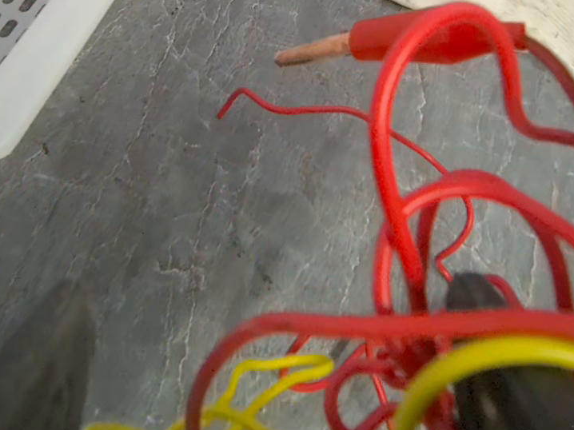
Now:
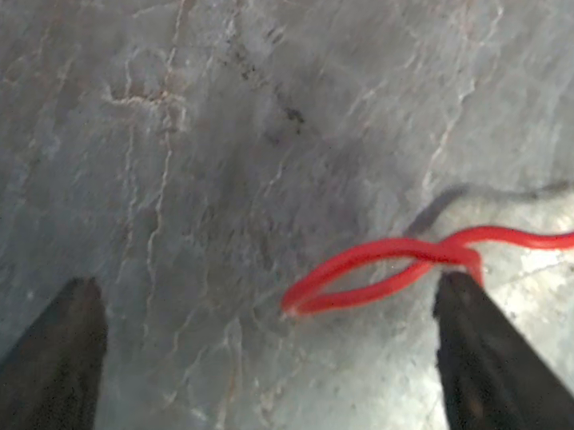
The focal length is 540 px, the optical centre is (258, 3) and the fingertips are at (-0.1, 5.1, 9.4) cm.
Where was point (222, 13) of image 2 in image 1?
[225, 218]
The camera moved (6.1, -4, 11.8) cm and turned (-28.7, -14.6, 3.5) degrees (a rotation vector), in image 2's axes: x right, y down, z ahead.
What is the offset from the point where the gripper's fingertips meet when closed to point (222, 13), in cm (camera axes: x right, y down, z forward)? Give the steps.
Same point in image 1: (225, 218)
Lens distortion: small
Without the rotation = (225, 218) rotated by (28.7, 14.6, -3.5) degrees = (369, -66)
Shift in x = 369 − 222 = 147 px
Pixels from centre = 369 − 258 = 111 px
Depth = (focal length × move right − pixels from centre × move ahead) / shift = (540 × 6.1 − 111 × 11.8) / 147 = (3294 − 1309.8) / 147 = 1984.2 / 147 = 13.5 cm
Right of the camera = (x − centre x) × depth / focal length = (222 − 258) × 13.5 / 540 = -0.9 cm
Down from the camera = (y − centre y) × depth / focal length = (13 − 3) × 13.5 / 540 = 0.2 cm
Offset = (right, down, depth) − fingertips = (-0.9, 0.2, 13.5) − (-0.1, 5.1, 9.4) = (-0.8, -4.9, 4.1) cm
Between the fingers? no
